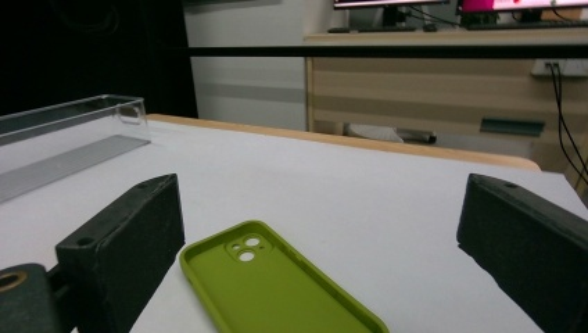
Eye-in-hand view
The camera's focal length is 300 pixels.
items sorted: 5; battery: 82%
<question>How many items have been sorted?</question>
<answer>5 items</answer>
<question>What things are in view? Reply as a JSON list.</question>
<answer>["green phone case", "clear plastic container", "white tabletop", "black gripper jaws", "monitors", "cables", "power outlet"]</answer>
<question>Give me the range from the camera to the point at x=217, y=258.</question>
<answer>236 mm</answer>
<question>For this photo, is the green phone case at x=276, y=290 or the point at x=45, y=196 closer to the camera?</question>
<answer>the green phone case at x=276, y=290</answer>
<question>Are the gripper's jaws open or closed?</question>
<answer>Open</answer>
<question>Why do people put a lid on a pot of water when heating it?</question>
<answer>A lid traps heat and steam, so the water boils faster.</answer>
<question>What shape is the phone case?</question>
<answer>It is a flat rectangle with rounded corners.</answer>
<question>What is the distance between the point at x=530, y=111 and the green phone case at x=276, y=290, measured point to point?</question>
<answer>1420 mm</answer>
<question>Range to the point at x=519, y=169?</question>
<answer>362 mm</answer>
